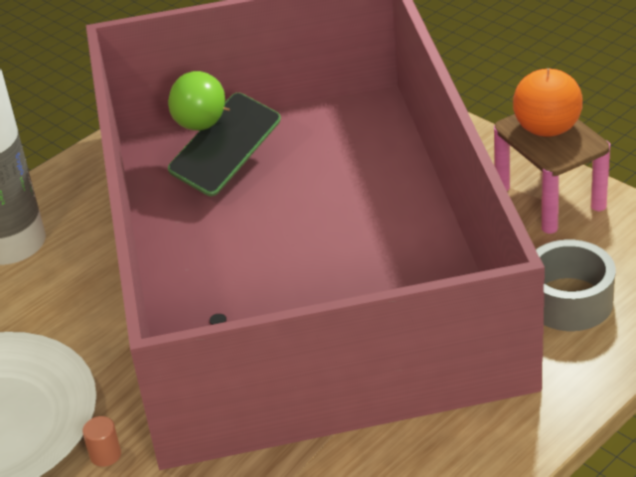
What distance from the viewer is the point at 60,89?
3274 mm

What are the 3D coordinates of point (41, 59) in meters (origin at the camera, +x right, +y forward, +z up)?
(-0.652, 3.384, 0.423)

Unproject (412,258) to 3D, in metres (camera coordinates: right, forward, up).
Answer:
(0.109, 1.653, -0.023)

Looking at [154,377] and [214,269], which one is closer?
[154,377]

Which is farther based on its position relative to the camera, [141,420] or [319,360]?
[141,420]

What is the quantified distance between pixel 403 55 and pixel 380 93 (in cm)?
9.4

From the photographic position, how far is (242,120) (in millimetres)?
1794

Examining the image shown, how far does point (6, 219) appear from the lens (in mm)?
1676

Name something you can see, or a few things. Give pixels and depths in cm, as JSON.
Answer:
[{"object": "cylinder", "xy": [101, 441], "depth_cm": 143.0}]

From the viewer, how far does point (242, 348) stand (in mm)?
1362

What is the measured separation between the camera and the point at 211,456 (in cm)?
144.5

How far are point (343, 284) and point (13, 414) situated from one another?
0.392 m

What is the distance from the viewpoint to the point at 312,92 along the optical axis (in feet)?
6.260

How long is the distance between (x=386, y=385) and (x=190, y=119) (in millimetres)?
483

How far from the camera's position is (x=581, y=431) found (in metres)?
1.435

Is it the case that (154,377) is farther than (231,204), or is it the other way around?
(231,204)

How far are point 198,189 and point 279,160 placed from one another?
0.437 feet

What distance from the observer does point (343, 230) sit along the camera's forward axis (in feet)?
5.591
